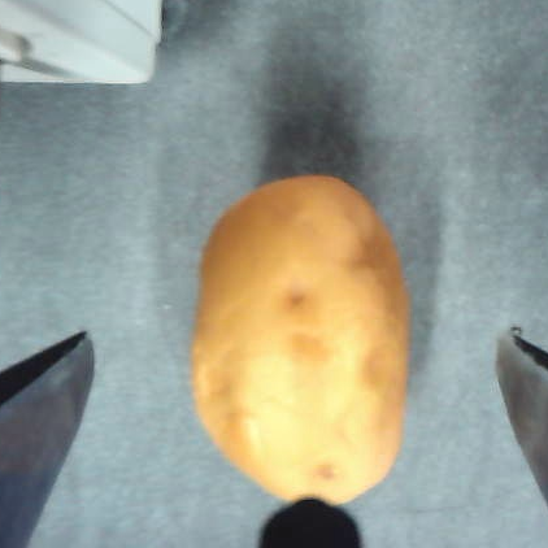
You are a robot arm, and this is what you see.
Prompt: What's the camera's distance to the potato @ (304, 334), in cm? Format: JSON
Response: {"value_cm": 14.8}

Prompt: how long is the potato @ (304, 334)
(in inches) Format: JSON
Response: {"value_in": 3.4}

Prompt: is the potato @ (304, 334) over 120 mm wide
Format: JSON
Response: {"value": false}

